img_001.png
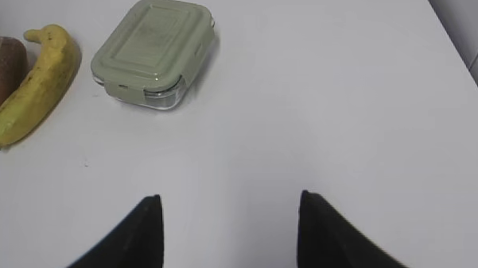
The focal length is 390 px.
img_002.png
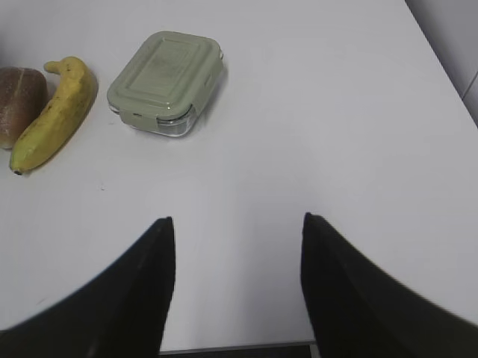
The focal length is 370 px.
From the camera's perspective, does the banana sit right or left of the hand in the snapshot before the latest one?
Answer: left
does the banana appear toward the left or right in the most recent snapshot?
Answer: left
